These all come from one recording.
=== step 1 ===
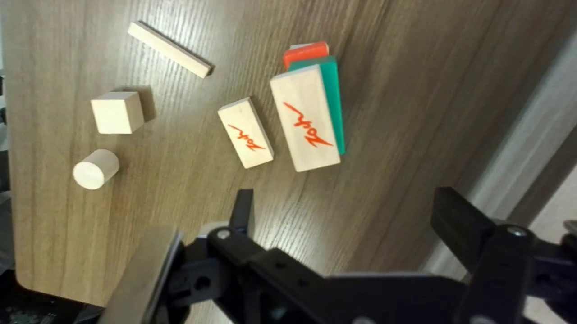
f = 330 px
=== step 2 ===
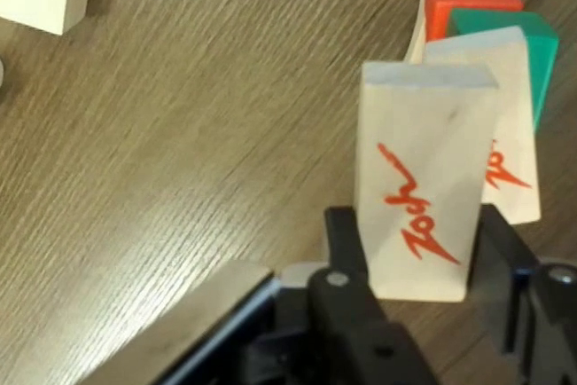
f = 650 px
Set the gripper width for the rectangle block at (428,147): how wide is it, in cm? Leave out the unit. 3.0
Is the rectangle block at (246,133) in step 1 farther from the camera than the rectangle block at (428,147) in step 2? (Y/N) Y.
